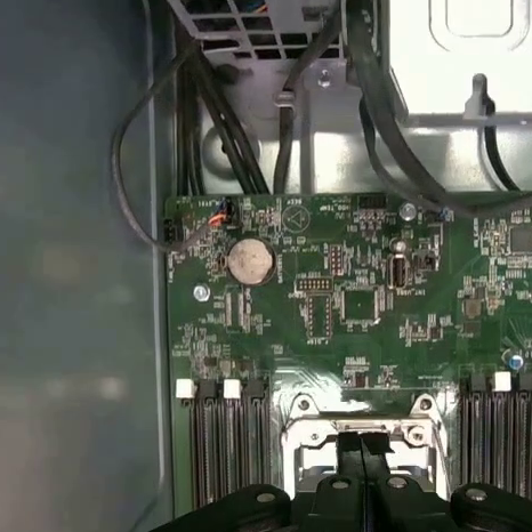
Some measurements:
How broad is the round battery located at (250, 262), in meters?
Best guess: 0.022 m.

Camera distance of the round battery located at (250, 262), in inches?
About 7.9 in.

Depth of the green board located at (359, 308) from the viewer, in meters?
It's about 0.207 m away.

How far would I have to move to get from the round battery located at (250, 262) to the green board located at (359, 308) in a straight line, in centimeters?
Somewhere around 5.3 cm.

